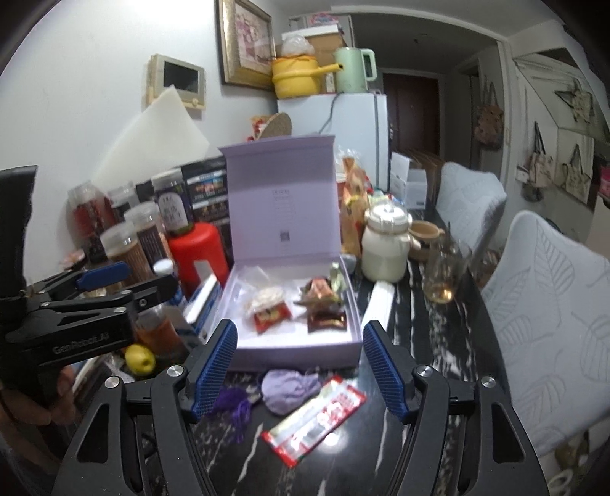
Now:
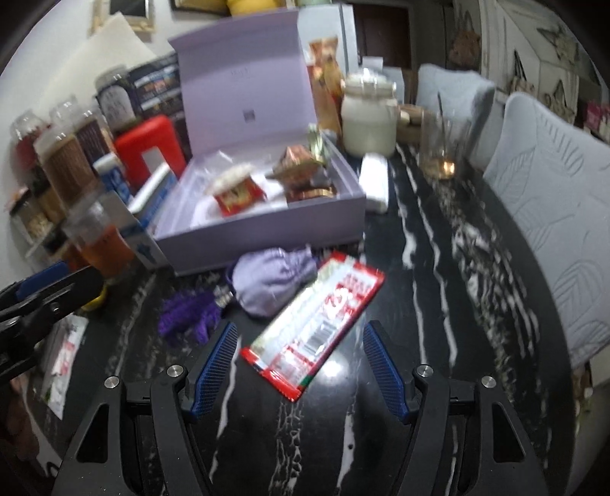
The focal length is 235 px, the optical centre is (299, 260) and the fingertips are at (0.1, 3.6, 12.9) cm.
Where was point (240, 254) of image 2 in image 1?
[268, 369]
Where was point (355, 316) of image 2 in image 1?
[339, 422]
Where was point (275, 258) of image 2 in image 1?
[293, 379]
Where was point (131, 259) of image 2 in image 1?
[180, 347]
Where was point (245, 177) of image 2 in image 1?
[277, 303]
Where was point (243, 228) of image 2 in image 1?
[273, 353]
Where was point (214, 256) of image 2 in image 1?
[248, 363]
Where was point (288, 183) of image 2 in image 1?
[310, 310]
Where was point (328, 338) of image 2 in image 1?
[319, 434]
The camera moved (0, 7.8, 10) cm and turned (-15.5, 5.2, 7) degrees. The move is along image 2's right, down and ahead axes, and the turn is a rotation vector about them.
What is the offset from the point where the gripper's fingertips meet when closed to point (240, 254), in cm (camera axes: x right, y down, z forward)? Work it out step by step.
Same point in image 1: (268, 369)
Lens distortion: too large to triangulate
Depth ~ 24.1 cm
Right of the camera ~ -6.2 cm
Down from the camera ~ -0.6 cm
From the fingertips = (right, down, depth) - fingertips = (-6.2, -0.6, 24.1) - (0.1, 3.6, 12.9) = (-6.3, -4.2, 11.2) cm
Would closing now pinch that exact spot? no
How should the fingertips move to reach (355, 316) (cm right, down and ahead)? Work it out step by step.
Same point in image 1: (339, 422)
Lens distortion: too large to triangulate
Depth ~ 18.6 cm
Right of the camera ~ 4.5 cm
Down from the camera ~ 4.6 cm
From the fingertips = (right, down, depth) - fingertips = (4.5, 4.6, 18.6) - (0.1, 3.6, 12.9) = (4.4, 1.0, 5.7) cm
Would closing now pinch that exact spot? no
